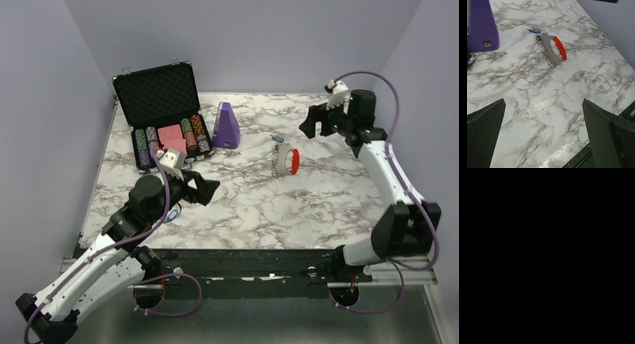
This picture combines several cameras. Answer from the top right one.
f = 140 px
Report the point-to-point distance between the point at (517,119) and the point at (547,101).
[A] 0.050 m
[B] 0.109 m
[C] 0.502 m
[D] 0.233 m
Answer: B
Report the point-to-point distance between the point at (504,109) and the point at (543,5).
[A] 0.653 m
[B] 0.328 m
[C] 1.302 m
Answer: A
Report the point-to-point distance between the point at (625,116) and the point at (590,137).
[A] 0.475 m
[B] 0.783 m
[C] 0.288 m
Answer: A
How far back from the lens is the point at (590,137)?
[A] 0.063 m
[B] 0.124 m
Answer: B
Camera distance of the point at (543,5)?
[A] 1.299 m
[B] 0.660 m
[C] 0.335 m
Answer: B
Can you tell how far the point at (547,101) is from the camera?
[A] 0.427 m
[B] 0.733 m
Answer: A
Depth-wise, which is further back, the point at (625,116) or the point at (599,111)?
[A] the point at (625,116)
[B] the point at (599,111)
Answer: A
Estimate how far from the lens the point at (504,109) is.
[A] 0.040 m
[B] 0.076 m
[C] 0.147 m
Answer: C
